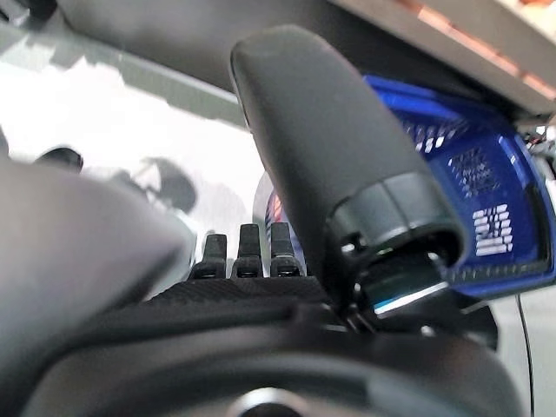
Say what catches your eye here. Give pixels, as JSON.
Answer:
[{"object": "basket", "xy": [487, 187]}]

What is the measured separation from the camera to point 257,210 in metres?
0.60

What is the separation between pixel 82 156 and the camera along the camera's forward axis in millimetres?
523
